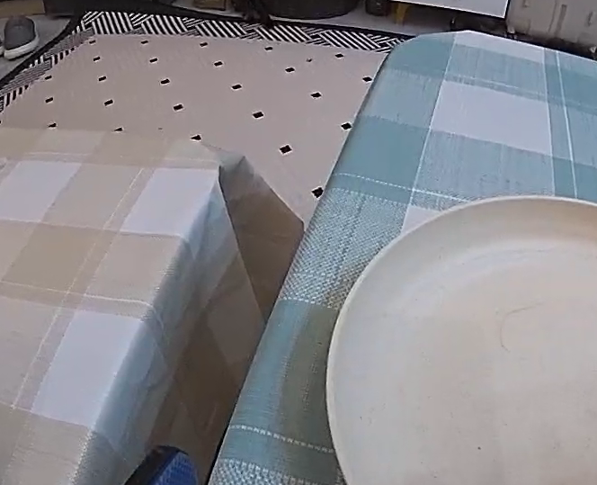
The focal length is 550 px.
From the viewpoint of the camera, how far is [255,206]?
0.61 metres

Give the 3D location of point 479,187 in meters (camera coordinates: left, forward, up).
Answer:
(-0.111, 0.327, 0.035)

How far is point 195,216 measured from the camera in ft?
1.56

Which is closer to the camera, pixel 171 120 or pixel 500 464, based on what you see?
pixel 500 464

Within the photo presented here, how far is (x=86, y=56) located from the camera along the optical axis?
6.143 feet

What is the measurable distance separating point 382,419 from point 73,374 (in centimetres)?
24.3

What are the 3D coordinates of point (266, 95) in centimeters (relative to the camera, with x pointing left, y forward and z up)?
(10.4, 157.9, 42.8)

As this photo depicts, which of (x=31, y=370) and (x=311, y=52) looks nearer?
(x=31, y=370)

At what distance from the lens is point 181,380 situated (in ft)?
1.56

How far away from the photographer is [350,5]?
216.2 centimetres

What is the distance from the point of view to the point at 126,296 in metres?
0.41

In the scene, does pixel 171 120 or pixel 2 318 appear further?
pixel 171 120

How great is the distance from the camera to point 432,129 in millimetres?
376

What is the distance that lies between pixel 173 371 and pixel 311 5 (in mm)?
1940

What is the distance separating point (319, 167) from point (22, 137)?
813mm

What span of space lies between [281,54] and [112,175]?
1410mm

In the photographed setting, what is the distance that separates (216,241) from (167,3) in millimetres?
2053

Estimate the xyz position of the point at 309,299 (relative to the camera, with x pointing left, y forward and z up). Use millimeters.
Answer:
(-5, 262, -27)

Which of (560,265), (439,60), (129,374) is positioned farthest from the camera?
(439,60)

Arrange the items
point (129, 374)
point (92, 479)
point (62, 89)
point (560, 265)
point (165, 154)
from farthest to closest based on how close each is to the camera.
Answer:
point (62, 89)
point (165, 154)
point (129, 374)
point (92, 479)
point (560, 265)

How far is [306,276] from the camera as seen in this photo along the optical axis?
10.72 inches

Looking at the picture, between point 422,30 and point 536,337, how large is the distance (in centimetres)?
198.5

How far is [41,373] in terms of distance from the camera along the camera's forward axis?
0.36 m
